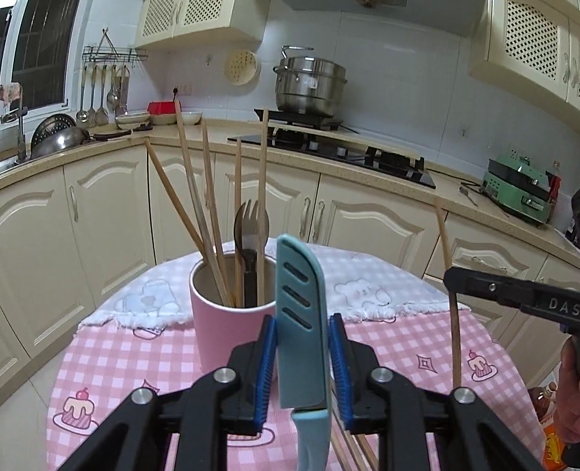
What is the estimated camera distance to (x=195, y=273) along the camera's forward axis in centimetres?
20.9

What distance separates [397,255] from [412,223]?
0.381 ft

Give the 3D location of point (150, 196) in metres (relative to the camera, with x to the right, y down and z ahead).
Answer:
(-0.670, -0.194, 1.187)

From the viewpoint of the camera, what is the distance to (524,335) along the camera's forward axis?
0.70 m

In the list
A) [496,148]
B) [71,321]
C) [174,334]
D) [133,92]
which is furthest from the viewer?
[133,92]

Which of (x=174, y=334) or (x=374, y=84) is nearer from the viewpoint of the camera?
(x=174, y=334)

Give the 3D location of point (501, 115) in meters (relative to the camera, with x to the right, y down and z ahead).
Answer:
(0.994, -0.598, 0.925)

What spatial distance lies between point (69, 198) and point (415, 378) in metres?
1.15

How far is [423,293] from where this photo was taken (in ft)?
1.30

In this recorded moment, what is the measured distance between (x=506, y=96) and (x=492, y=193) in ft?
1.91

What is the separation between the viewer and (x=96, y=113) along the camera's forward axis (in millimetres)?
1182

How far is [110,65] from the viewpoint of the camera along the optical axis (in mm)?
1127

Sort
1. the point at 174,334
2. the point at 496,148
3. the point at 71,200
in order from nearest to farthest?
the point at 174,334 → the point at 71,200 → the point at 496,148

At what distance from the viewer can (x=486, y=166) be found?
1.05m

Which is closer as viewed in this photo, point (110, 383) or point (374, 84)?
point (110, 383)

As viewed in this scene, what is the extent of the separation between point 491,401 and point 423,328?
5.74 inches

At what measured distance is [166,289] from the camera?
0.33 meters

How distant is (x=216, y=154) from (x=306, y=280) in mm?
949

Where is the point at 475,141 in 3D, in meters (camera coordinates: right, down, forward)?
(0.875, -0.465, 1.036)

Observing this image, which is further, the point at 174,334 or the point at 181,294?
the point at 181,294

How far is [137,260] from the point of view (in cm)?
124.3

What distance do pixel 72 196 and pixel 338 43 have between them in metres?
1.37

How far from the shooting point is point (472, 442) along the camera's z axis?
41mm
